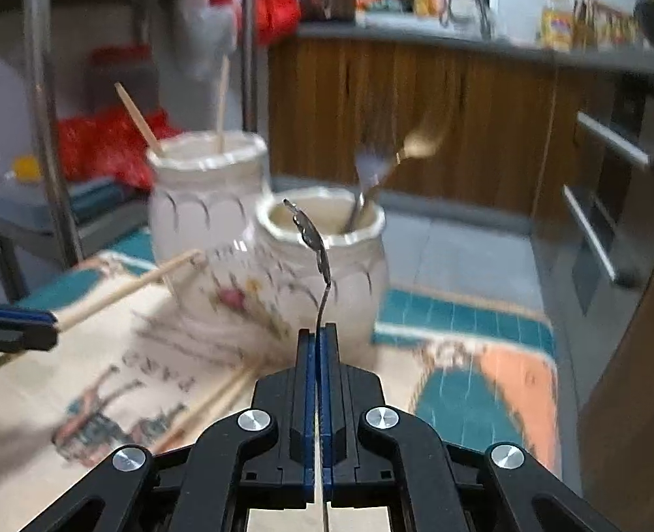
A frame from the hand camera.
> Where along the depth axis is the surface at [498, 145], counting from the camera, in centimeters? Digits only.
143.9
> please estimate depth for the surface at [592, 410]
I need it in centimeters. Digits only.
59.6
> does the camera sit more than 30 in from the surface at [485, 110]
yes
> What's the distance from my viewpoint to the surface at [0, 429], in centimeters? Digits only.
18.2
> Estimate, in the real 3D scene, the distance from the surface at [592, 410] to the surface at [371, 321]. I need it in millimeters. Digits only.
625
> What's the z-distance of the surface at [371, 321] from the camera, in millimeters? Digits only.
259
